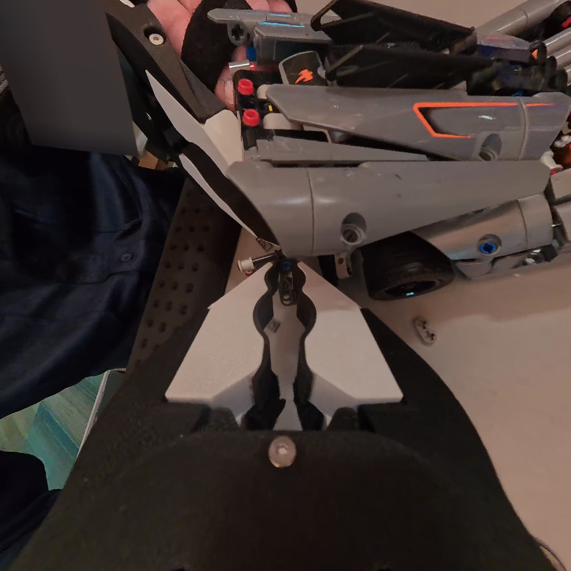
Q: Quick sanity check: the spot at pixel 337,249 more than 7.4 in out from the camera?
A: No
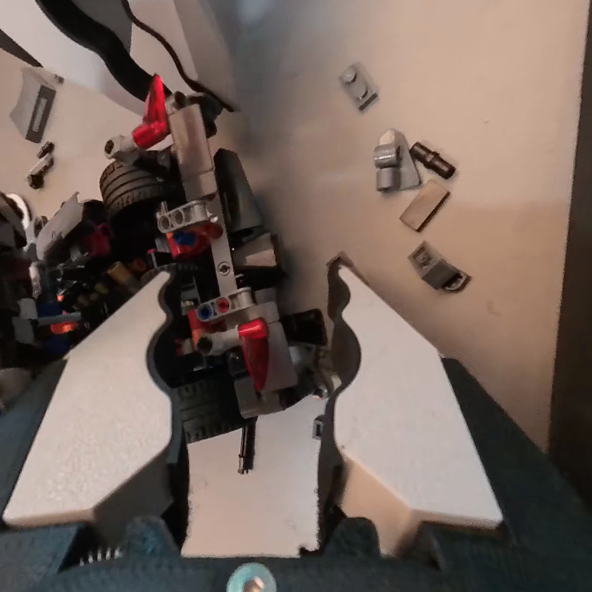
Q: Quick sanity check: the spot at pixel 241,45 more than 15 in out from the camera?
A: No
